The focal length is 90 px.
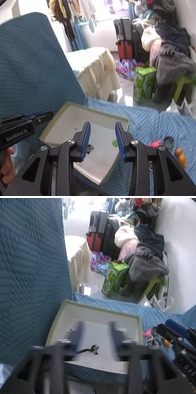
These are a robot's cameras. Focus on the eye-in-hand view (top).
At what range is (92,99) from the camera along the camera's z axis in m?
0.478

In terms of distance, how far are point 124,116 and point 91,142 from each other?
0.167 meters

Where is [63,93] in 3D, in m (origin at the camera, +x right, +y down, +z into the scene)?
(-0.142, -0.019, 0.359)

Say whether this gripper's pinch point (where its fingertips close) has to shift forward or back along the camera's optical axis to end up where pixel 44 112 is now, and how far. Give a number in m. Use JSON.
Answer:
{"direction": "forward", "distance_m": 0.022}

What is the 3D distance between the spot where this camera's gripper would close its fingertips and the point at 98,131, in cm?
23.0

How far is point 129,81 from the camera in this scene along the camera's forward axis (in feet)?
3.850

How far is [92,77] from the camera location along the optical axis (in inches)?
22.50

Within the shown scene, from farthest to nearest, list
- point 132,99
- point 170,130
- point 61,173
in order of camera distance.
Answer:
point 132,99
point 170,130
point 61,173

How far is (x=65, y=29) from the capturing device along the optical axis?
1241 millimetres

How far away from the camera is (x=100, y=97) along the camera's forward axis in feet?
2.245

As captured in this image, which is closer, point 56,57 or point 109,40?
point 56,57

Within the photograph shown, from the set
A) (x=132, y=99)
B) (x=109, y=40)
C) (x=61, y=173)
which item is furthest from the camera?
(x=109, y=40)

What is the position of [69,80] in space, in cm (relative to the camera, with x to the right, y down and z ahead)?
(-12.1, -7.5, 37.7)

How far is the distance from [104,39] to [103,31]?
8.46 inches

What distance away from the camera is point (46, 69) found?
0.281 m

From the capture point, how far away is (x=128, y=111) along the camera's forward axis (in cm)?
37.3

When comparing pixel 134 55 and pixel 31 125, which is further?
pixel 134 55

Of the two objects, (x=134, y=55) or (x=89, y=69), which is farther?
(x=134, y=55)

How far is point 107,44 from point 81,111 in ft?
7.243

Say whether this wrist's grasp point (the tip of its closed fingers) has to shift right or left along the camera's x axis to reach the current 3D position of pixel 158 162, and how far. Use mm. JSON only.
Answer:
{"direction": "right", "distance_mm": 42}

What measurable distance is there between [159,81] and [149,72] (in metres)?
0.129

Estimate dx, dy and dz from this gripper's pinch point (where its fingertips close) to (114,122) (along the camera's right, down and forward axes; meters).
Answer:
(0.044, 0.035, 0.147)

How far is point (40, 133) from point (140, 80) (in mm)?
762

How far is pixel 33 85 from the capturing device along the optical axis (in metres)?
0.250

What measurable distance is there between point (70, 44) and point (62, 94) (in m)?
2.378

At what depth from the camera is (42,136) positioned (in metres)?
0.258

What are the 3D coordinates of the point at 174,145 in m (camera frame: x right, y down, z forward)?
(0.264, 0.161, 0.204)
